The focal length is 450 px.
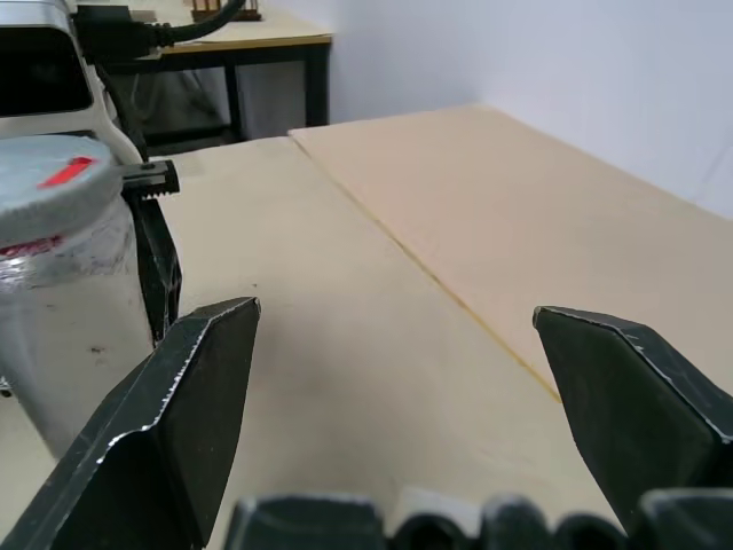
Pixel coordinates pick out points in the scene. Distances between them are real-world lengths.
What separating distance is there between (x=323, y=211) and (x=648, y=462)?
458mm

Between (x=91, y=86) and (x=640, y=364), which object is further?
(x=91, y=86)

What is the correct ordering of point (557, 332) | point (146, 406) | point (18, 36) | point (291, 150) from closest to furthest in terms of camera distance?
point (146, 406) → point (557, 332) → point (18, 36) → point (291, 150)

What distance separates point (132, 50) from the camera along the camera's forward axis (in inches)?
6.42

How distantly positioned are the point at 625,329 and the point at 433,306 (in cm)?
30.9

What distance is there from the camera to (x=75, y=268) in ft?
0.357

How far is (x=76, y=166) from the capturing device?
0.113 metres

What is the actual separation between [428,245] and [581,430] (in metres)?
0.380

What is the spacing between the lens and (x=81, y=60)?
0.151 meters

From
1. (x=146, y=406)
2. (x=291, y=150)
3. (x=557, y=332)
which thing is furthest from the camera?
(x=291, y=150)

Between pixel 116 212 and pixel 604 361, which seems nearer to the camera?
pixel 604 361

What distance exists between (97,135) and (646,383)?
185mm

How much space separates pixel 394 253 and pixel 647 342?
0.375 metres

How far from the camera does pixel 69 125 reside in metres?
0.161

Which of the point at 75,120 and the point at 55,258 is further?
the point at 75,120

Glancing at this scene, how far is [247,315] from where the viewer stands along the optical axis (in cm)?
9.6

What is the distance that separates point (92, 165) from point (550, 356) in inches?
4.70

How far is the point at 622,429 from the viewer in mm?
72

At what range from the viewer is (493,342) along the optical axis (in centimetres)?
35.1

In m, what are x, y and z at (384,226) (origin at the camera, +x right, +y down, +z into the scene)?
(0.025, -0.051, 0.485)

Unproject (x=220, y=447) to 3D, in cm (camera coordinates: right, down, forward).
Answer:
(-2.3, 2.9, 7.4)

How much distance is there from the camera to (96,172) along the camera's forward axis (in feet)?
0.368

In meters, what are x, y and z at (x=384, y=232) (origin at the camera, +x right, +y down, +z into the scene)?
(0.025, -0.044, 0.477)
